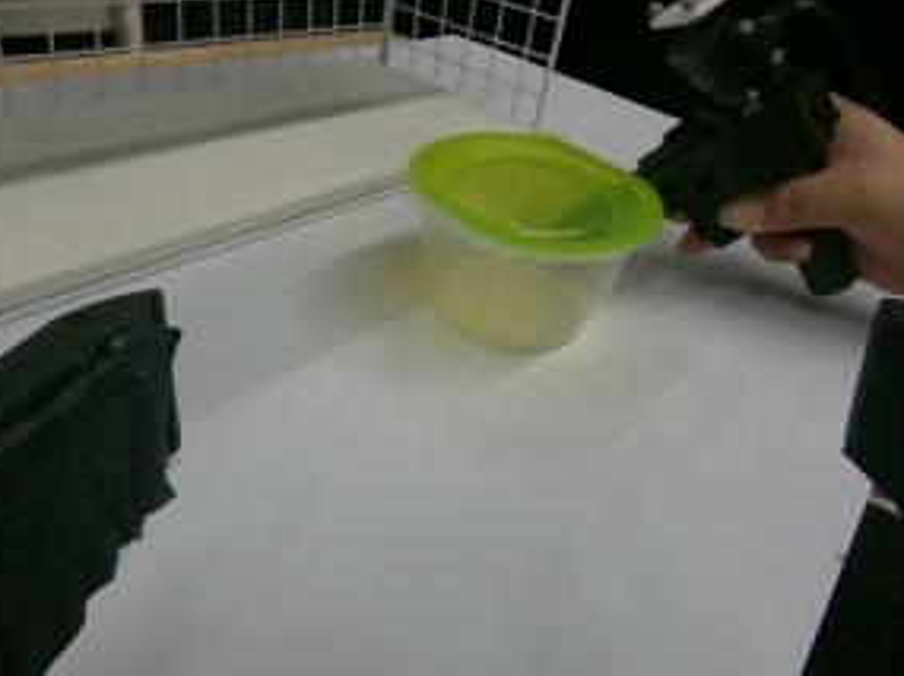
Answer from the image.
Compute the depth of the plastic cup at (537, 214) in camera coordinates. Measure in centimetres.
31.9 centimetres
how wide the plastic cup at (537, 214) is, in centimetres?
9.7 centimetres
